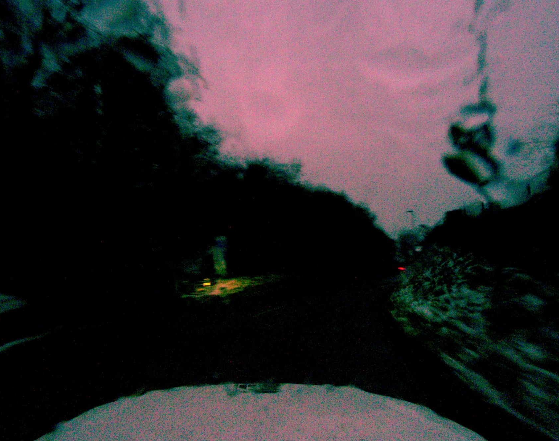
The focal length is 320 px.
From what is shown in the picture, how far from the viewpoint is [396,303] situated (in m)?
9.66

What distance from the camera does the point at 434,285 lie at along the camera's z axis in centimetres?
1145

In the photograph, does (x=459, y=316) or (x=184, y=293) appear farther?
(x=184, y=293)

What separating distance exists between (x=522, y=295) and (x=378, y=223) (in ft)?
153

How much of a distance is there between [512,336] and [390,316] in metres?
3.33

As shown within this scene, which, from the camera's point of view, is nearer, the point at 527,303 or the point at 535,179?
the point at 527,303

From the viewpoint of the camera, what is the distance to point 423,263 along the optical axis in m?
19.7

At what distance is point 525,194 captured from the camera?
1330 centimetres

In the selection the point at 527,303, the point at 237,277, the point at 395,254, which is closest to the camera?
the point at 527,303

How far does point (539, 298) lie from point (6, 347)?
367 inches

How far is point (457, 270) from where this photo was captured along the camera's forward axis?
11146 mm

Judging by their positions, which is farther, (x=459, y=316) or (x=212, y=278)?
(x=212, y=278)

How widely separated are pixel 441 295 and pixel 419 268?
10073mm

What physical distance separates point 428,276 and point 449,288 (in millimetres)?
4843

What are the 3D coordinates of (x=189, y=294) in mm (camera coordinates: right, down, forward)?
(-4466, 3632, 15070)

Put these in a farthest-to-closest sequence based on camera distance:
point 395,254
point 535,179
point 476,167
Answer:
point 395,254 → point 535,179 → point 476,167

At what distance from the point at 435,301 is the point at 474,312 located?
2.25 meters

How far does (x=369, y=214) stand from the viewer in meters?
46.8

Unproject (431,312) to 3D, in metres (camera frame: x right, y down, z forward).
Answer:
(3.37, 2.10, 7.37)

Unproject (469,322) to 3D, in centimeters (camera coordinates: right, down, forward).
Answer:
(350, 194, 615)

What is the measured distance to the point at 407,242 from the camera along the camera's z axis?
39405mm

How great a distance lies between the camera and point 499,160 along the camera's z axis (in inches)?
260

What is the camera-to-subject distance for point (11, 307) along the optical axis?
7.38 metres
